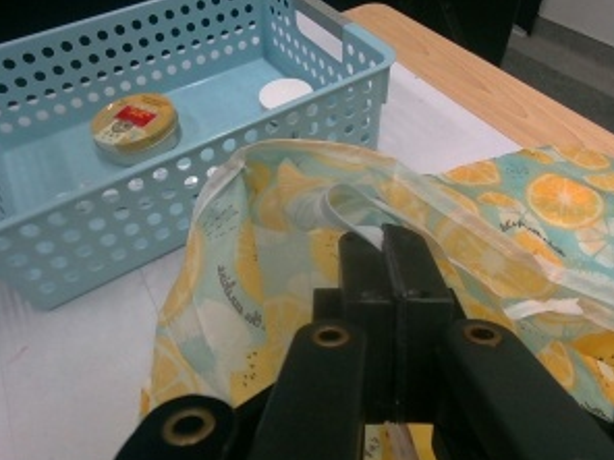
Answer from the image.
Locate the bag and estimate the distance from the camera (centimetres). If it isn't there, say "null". (573, 228), 29.3 centimeters
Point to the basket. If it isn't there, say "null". (158, 214)
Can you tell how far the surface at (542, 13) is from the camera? 164.0 centimeters, roughly.
